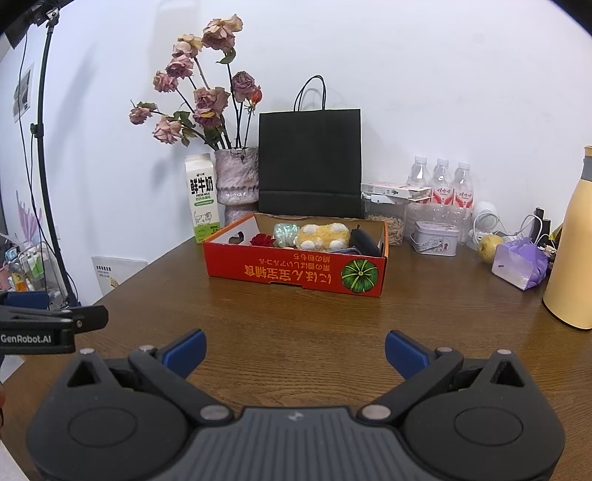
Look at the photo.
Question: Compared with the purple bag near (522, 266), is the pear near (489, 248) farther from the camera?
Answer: yep

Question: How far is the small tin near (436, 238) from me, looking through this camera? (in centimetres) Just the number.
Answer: 58.5

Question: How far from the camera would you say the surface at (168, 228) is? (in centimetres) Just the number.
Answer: 92.2

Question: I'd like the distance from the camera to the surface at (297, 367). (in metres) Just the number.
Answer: 0.301

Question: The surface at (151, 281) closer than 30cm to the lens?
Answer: nope

